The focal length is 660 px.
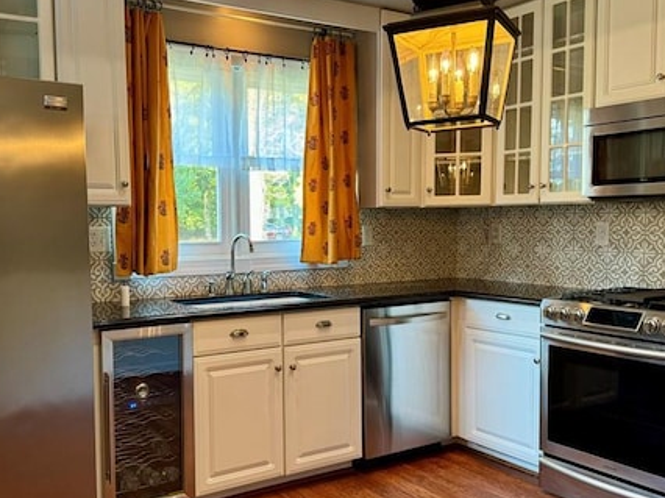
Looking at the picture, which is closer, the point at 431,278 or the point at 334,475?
the point at 334,475

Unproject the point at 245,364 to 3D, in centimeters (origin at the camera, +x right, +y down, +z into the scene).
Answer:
(-40, 53, 301)

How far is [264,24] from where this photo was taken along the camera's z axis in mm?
3652

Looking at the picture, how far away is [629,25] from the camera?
124 inches

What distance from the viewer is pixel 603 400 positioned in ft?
9.69

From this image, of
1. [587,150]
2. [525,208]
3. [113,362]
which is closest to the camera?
[113,362]

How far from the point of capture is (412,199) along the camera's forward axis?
3.95 metres

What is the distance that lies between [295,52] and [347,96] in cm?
38

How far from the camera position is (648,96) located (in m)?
3.07

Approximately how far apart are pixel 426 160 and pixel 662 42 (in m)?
1.37

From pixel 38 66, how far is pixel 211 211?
1155mm

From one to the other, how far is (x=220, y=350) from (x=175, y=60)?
4.97 ft

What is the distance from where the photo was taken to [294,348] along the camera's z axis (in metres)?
3.15

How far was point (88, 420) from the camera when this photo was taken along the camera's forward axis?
7.98 ft

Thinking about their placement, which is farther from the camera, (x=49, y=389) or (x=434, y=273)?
(x=434, y=273)

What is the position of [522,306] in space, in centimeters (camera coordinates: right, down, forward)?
(94, 29, 336)

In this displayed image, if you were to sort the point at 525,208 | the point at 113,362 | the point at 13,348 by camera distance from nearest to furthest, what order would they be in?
1. the point at 13,348
2. the point at 113,362
3. the point at 525,208

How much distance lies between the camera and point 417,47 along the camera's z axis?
5.71 ft

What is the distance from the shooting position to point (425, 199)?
13.1 ft

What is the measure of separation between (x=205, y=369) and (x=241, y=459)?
475 mm

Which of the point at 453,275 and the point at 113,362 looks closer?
the point at 113,362

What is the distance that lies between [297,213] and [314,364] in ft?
3.37

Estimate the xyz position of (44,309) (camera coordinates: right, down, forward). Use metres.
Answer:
(-1.02, 0.22, 2.31)
